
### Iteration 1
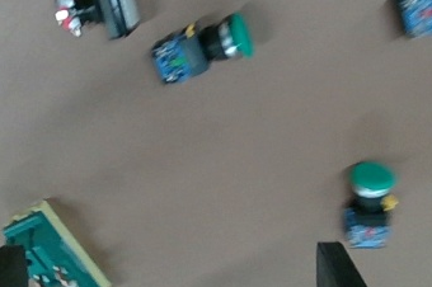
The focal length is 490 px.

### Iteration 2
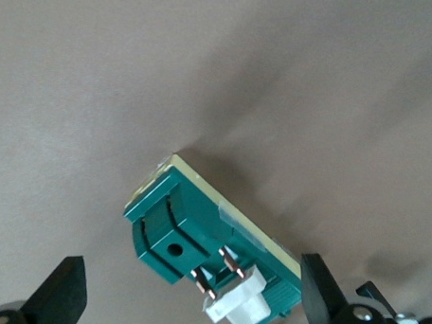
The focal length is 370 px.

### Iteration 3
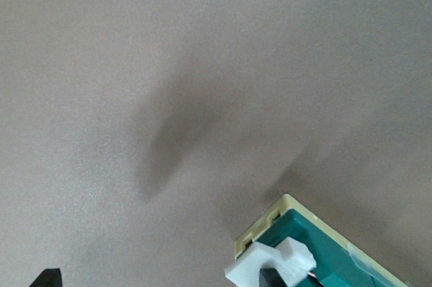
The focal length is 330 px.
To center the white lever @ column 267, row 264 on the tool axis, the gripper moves 4.8 cm to the right and 1.2 cm up.
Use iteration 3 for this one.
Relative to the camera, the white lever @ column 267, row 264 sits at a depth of 14.7 cm.
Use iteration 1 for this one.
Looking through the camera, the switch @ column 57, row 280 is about 46.7 cm away.
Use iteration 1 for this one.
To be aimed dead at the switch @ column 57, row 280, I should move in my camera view down.
